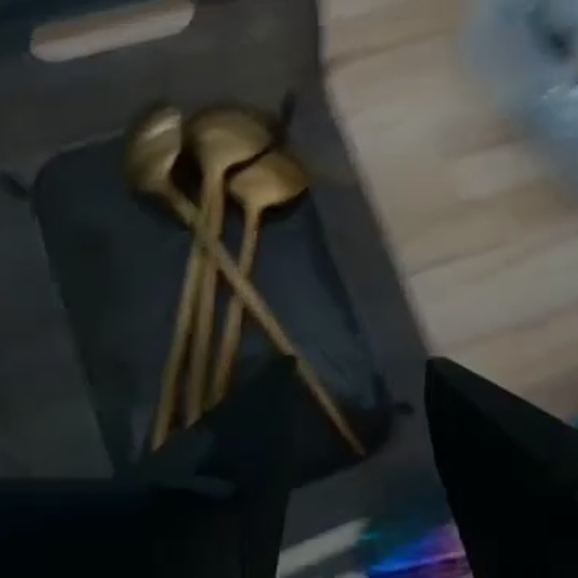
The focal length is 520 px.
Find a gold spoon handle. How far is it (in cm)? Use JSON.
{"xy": [183, 207], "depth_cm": 21.5}
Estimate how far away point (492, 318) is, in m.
0.240
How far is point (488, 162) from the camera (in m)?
0.253
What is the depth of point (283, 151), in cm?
22.8
